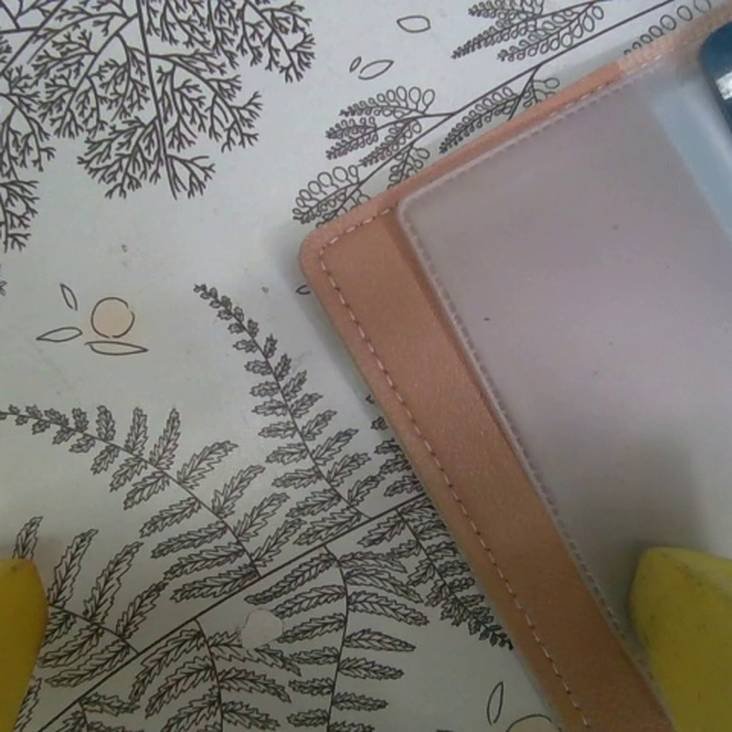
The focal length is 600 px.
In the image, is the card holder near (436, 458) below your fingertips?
No

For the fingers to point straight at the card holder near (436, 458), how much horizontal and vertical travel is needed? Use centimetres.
1.6 cm right, 1.7 cm up

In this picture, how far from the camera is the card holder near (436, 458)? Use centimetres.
Around 9.6 cm

